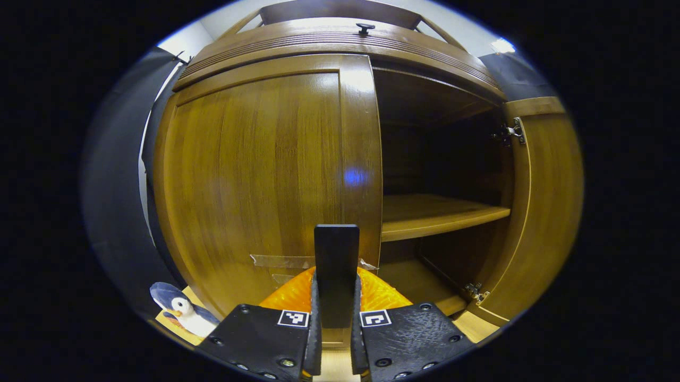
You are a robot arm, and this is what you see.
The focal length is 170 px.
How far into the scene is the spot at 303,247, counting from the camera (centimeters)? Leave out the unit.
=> 14.6
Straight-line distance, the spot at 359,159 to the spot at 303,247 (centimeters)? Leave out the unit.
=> 10.1
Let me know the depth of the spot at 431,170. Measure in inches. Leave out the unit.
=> 18.0
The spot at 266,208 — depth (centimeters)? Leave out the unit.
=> 14.0
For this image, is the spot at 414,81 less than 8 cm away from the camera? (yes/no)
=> No.
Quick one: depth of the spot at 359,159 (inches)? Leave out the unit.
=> 5.3
